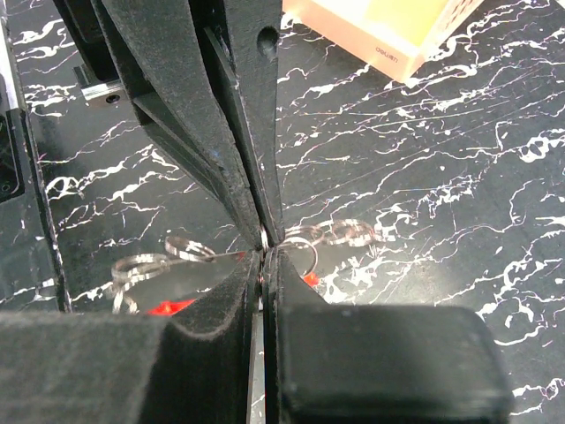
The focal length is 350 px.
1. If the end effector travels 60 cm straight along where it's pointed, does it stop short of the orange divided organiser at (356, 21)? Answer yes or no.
No.
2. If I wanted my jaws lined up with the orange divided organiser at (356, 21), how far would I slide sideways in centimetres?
10.1 right
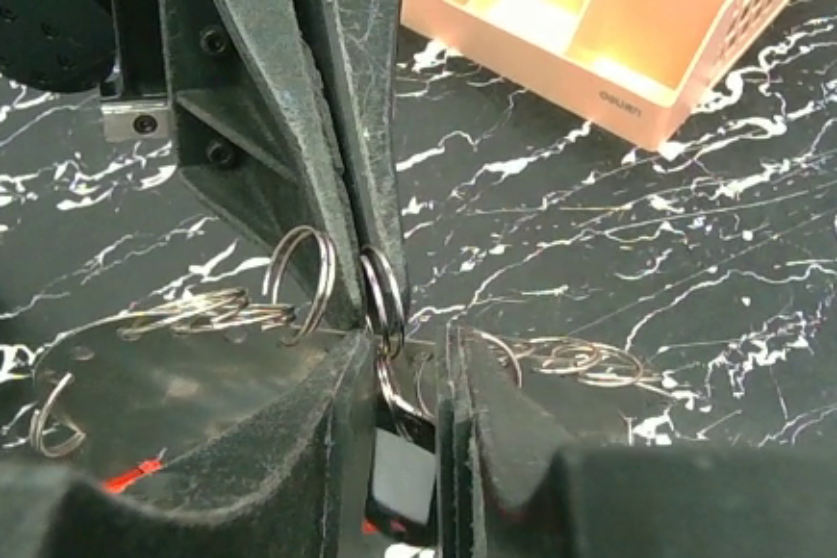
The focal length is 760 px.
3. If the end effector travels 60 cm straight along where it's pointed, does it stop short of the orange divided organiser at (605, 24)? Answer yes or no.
No.
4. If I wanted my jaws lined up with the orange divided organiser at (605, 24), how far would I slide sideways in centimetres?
12.2 right
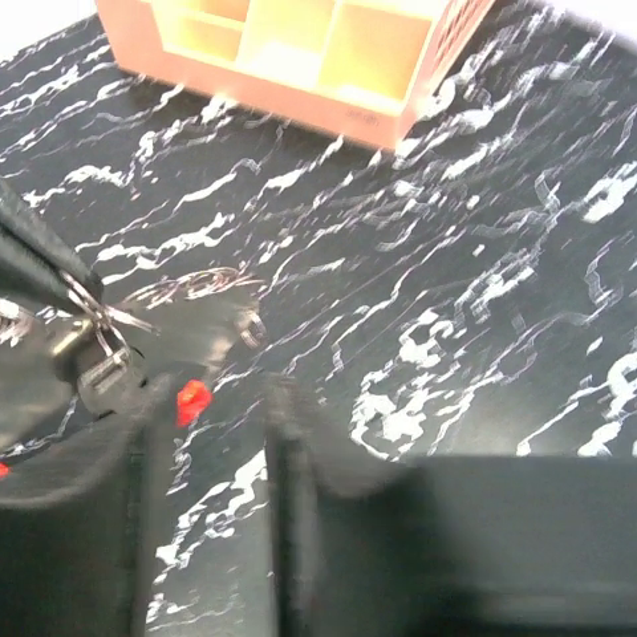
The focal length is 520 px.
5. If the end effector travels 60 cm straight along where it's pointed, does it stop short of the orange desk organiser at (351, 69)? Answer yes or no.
No.
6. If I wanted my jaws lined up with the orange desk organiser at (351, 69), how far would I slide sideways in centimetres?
10.8 right
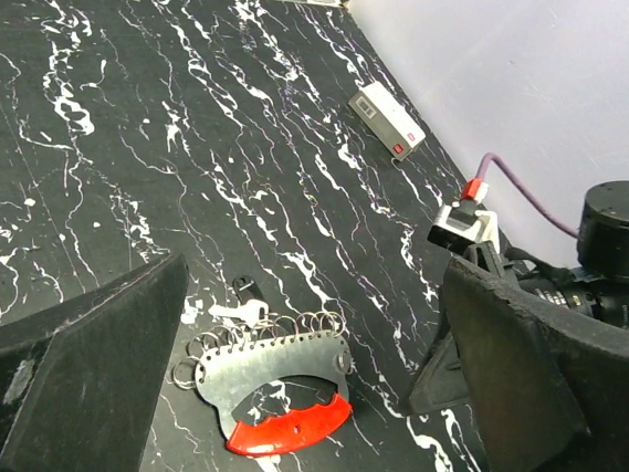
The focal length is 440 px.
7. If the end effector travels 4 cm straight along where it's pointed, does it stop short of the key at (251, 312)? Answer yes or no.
Yes.
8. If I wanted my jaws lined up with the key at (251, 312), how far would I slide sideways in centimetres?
5.7 left
